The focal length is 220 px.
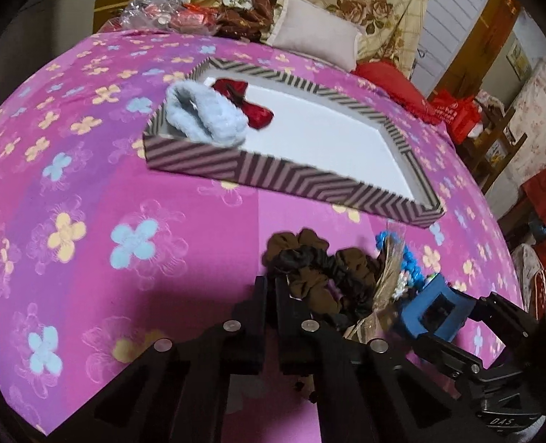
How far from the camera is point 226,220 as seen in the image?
6.47 inches

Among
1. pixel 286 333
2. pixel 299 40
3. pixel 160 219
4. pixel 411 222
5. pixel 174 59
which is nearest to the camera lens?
pixel 286 333

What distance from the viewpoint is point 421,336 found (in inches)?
4.23

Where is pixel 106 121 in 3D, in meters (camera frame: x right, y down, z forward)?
(-0.192, -0.117, 0.183)

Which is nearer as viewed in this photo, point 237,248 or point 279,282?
point 279,282

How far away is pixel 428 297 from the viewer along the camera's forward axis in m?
0.14

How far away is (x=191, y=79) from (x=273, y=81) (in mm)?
139

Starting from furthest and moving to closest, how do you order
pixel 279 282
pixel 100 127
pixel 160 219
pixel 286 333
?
pixel 100 127, pixel 160 219, pixel 279 282, pixel 286 333

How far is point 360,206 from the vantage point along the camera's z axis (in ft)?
0.69

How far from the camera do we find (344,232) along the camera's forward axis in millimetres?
195

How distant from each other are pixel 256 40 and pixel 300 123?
0.73m

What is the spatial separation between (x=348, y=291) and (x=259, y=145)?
0.17 metres

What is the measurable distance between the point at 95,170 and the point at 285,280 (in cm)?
18.6

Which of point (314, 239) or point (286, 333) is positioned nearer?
point (286, 333)

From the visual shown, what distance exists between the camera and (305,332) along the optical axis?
0.241 ft

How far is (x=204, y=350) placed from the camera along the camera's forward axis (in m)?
0.06

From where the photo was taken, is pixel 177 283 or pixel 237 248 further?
pixel 237 248

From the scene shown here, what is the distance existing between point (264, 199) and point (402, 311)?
0.14 m

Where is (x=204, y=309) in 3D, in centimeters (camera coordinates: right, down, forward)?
(-4.2, 5.4, 12.4)

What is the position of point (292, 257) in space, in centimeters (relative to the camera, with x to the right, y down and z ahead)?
(1.2, 2.1, 13.1)

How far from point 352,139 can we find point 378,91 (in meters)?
0.47

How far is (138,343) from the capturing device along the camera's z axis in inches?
3.87

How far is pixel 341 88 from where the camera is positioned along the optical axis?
17.68 inches
